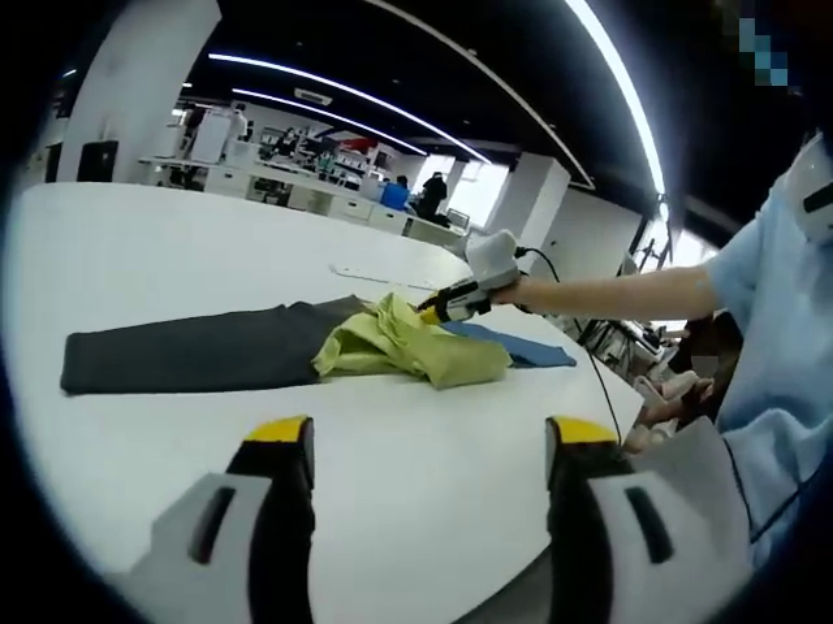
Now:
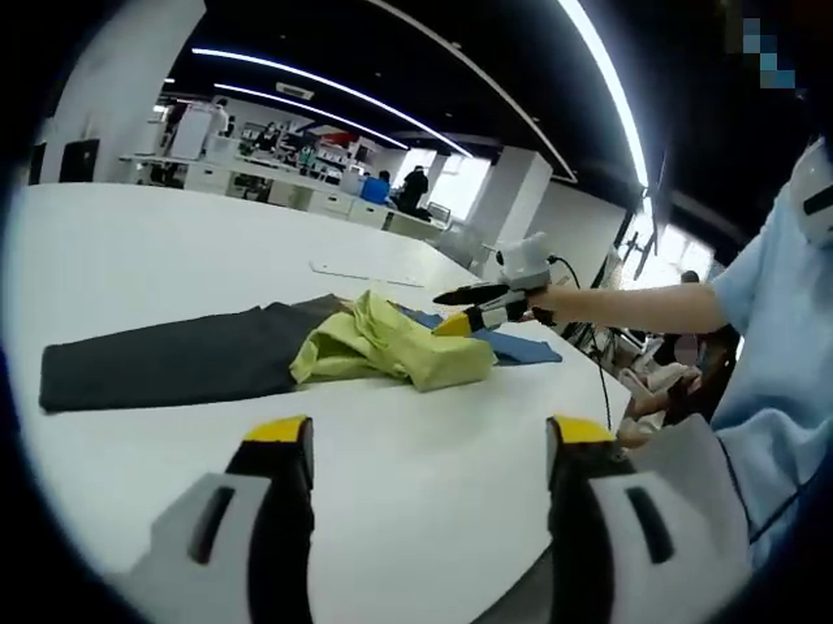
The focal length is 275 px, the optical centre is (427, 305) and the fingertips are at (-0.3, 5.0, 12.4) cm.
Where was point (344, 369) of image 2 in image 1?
[365, 365]
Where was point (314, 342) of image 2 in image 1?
[337, 338]
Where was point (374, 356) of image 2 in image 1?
[394, 354]
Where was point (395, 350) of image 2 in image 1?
[414, 349]
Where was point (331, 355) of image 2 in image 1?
[353, 351]
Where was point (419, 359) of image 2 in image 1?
[437, 358]
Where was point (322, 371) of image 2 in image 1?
[344, 365]
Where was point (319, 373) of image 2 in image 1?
[341, 367]
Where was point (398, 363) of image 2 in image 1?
[417, 361]
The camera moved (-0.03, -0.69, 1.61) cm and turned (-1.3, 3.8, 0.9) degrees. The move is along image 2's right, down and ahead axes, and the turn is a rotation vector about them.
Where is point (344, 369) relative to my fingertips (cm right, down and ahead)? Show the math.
In image 1: (365, 365)
Lens distortion: small
Corrected for the turn = (365, 365) rotated by (1.3, -3.8, -0.9) degrees = (347, 361)
Shift in y = 361 - 369 = -8 px, too small to triangulate
Depth by eye ≈ 28.8 cm
Right of the camera ≈ -9.2 cm
Down from the camera ≈ 7.1 cm
Offset = (right, down, depth) - fingertips = (-9.2, 7.1, 28.8) - (-0.3, 5.0, 12.4) = (-8.9, 2.1, 16.4) cm
If I closed now, would that point be between the fingertips? no
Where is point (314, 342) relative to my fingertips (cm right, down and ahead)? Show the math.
In image 1: (337, 338)
Lens distortion: small
Corrected for the turn = (337, 338) rotated by (1.3, -3.8, -0.9) degrees = (317, 334)
Shift in y = 334 - 342 = -8 px, too small to triangulate
Depth by eye ≈ 26.8 cm
Right of the camera ≈ -11.8 cm
Down from the camera ≈ 3.8 cm
Offset = (right, down, depth) - fingertips = (-11.8, 3.8, 26.8) - (-0.3, 5.0, 12.4) = (-11.5, -1.2, 14.4) cm
If I closed now, would that point be between the fingertips? no
